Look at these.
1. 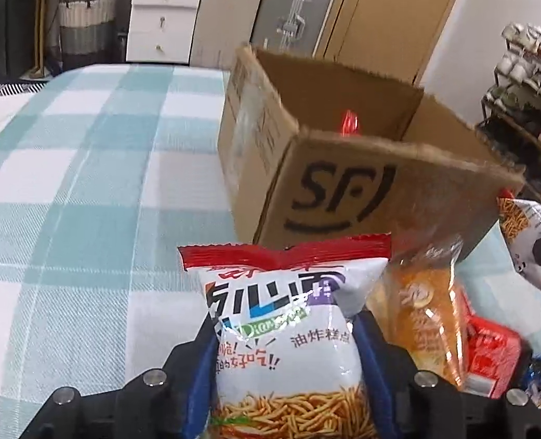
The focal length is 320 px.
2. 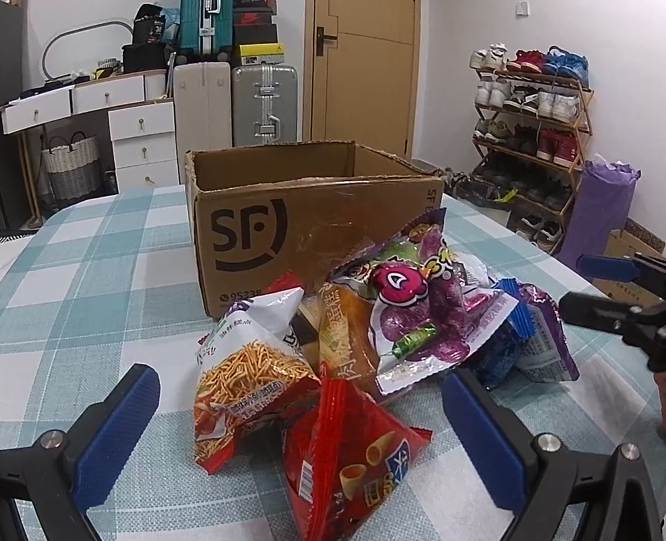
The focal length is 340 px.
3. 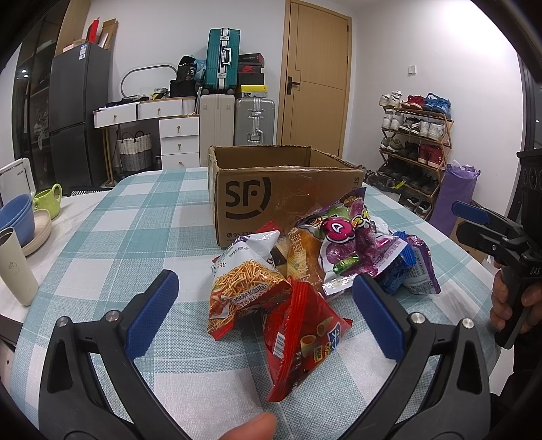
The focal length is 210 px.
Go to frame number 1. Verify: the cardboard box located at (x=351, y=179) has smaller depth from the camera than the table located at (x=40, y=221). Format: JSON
{"result": true}
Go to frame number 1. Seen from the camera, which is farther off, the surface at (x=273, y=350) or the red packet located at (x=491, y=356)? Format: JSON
{"result": "red packet located at (x=491, y=356)"}
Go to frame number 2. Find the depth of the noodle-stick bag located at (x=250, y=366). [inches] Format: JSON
{"result_in": 5.7}
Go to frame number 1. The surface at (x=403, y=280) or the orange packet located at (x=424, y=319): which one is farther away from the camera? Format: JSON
{"result": "surface at (x=403, y=280)"}
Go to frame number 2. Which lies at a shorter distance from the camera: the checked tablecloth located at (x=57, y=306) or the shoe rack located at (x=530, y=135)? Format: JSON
{"result": "checked tablecloth"}
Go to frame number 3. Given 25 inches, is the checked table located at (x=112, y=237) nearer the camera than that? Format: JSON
{"result": true}
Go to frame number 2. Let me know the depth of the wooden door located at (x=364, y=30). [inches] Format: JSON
{"result_in": 81.3}
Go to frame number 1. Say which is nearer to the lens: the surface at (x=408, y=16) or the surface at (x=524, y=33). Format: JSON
{"result": "surface at (x=524, y=33)"}
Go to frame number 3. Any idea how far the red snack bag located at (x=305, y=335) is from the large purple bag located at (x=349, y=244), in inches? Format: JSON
{"result_in": 3.4}
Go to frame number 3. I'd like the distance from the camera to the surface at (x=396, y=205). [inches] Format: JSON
{"result_in": 17.7}
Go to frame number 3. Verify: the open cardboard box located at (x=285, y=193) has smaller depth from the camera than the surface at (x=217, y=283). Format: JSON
{"result": false}
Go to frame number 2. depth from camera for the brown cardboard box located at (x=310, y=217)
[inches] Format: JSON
{"result_in": 9.7}
